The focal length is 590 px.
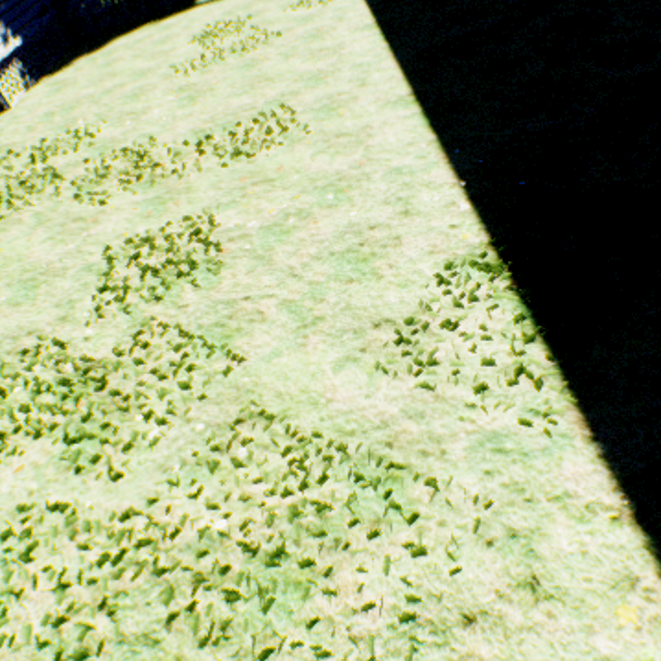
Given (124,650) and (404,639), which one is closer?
(404,639)

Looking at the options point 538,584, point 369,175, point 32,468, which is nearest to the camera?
point 538,584

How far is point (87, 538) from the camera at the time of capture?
4.52 metres

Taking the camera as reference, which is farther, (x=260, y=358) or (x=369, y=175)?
(x=369, y=175)

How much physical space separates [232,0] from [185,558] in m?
16.9

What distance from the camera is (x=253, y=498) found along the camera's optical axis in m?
4.33

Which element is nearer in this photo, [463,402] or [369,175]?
[463,402]

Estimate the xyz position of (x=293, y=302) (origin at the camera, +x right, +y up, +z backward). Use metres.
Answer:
(-0.34, 0.29, -5.76)

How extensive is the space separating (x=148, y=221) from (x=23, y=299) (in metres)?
1.77

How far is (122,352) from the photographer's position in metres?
6.01

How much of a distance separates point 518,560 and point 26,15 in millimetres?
19250

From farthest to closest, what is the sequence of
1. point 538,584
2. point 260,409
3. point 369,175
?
point 369,175 > point 260,409 > point 538,584

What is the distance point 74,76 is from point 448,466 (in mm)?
15678

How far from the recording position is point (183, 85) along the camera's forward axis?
1207cm

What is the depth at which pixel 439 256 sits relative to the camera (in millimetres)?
5552

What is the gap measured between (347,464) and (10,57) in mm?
16115

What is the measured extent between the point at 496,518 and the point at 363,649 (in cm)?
105

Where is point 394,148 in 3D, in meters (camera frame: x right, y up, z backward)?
(0.84, 2.36, -7.37)

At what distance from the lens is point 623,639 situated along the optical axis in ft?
9.79

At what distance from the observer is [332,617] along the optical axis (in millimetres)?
3565

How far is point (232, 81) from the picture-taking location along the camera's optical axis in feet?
37.0

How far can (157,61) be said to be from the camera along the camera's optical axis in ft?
46.3

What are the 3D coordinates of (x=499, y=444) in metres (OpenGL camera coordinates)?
(1.15, -0.75, -3.96)
